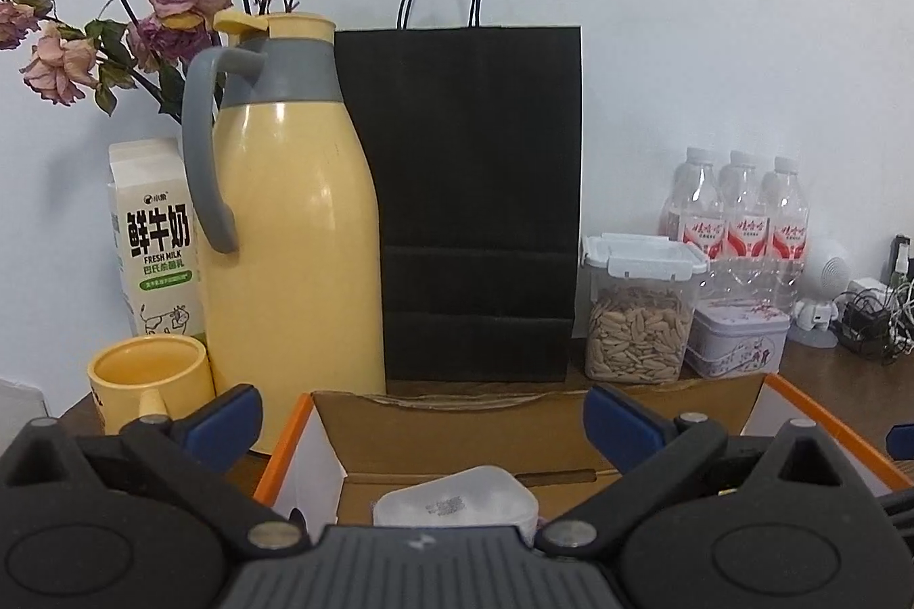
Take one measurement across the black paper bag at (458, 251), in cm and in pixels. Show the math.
Actual span ≈ 32.6 cm
Edge pixels: (458, 29), (458, 379)
Apparent span = 379 - 29 = 350 px
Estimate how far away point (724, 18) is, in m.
0.474
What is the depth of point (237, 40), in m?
0.308
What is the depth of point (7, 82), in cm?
55.2
